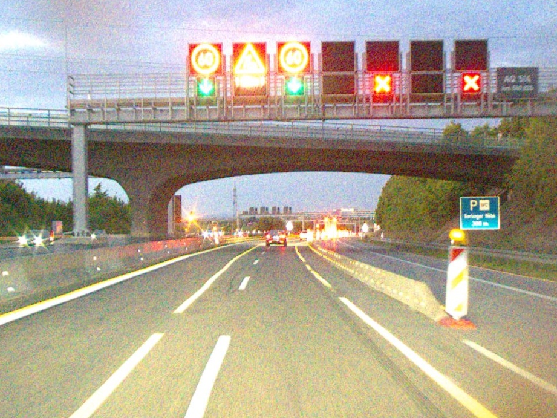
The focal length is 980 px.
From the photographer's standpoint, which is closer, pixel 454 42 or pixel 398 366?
pixel 398 366

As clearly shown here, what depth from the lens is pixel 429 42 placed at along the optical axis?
131 ft

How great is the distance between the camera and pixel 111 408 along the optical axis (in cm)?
841

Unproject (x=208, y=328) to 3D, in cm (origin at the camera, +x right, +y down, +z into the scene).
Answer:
(-112, 180, 1552)

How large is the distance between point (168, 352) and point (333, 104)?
28.7 m

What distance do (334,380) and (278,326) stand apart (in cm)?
543

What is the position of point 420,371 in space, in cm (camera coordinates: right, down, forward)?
(160, 174, 1098)

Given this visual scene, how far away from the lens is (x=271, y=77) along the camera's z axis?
4091 centimetres

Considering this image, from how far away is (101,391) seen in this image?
30.3 feet

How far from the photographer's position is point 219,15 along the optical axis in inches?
1566

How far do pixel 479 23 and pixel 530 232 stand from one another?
74.3ft

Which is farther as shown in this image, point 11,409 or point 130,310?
point 130,310

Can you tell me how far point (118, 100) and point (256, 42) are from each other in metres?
6.33

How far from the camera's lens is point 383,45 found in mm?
39916

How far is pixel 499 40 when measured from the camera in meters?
39.6

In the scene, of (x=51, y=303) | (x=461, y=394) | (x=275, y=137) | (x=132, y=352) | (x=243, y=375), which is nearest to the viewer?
(x=461, y=394)

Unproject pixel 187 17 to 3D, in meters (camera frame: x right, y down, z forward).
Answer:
(-3.65, -7.35, 39.50)

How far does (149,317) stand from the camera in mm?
17248

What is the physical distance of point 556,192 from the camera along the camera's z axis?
56863mm

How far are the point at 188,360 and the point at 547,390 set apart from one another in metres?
4.26

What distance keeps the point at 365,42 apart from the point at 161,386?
31354 millimetres

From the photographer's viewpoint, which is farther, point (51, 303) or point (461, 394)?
point (51, 303)

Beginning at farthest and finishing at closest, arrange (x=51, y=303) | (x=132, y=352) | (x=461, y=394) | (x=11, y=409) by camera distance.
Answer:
(x=51, y=303)
(x=132, y=352)
(x=461, y=394)
(x=11, y=409)
